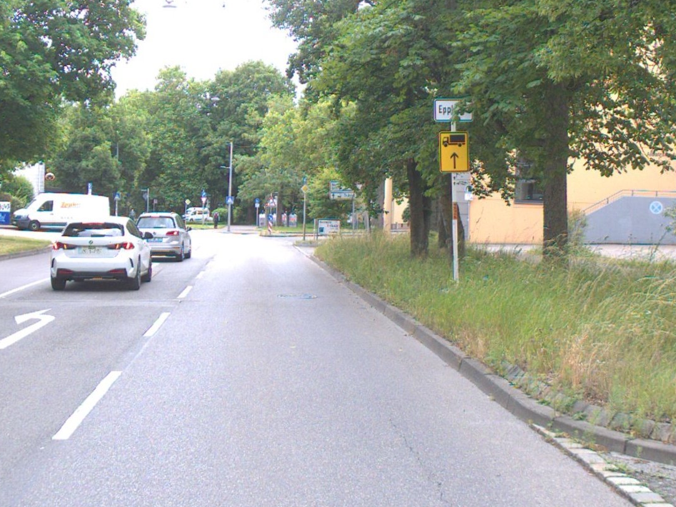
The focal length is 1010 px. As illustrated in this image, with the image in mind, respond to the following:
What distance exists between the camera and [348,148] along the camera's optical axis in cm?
2656

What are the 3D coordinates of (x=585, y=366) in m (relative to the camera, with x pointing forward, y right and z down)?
(8.11, 1.94, 0.84)

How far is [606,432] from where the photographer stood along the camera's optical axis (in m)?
7.02

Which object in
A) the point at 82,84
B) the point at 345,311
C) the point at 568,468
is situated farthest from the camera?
the point at 82,84

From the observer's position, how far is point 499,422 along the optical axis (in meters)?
7.96

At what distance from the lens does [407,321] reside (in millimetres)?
14515

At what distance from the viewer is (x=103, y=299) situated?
60.5 ft

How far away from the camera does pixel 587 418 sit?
24.5 feet

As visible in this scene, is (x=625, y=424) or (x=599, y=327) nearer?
(x=625, y=424)

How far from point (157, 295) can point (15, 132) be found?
2233 cm

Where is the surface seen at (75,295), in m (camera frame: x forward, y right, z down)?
(19.36, -5.08, 0.78)

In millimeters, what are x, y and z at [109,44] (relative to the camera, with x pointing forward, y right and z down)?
(39931, -9203, -8026)

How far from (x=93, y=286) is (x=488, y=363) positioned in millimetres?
13402

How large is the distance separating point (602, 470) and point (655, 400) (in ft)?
3.21

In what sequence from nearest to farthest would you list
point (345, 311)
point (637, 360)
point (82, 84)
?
point (637, 360) → point (345, 311) → point (82, 84)

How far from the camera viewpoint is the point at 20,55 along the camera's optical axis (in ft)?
116

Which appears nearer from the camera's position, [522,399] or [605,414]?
[605,414]

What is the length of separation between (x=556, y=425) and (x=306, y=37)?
17987 millimetres

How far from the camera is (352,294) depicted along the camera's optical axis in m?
20.6

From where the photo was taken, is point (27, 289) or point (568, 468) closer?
point (568, 468)

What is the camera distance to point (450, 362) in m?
11.2

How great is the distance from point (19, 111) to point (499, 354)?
1223 inches

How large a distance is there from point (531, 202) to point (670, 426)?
45439mm
